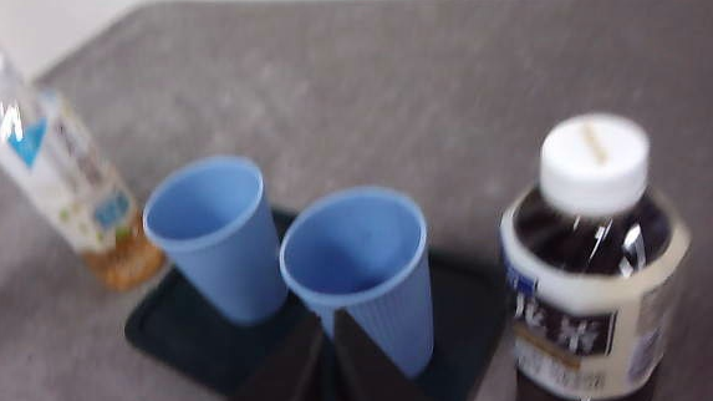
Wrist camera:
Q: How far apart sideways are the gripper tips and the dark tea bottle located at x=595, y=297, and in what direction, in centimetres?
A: 8.8 centimetres right
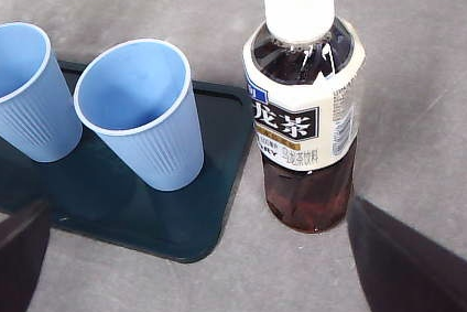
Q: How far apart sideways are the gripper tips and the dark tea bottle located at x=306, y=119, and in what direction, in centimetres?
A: 5.3 centimetres right
